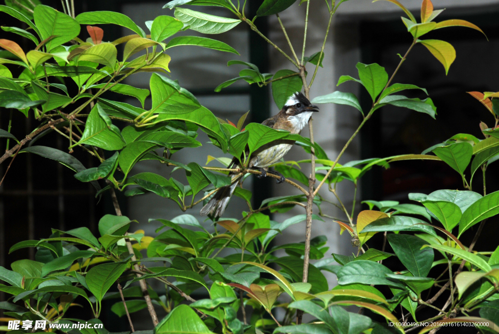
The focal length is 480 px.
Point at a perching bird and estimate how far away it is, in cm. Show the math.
Location: (269, 150)
Edges: (210, 214), (309, 101)
Span in pixels = √((309 - 210)² + (214 - 101)²) = 150 px
True span ≈ 16.5 cm
Distance from the camera = focal length × true span / span in pixels = 480 × 16.5 / 150 = 52.8 cm
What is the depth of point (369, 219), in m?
0.302
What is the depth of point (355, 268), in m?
0.273
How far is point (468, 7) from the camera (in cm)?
67.7
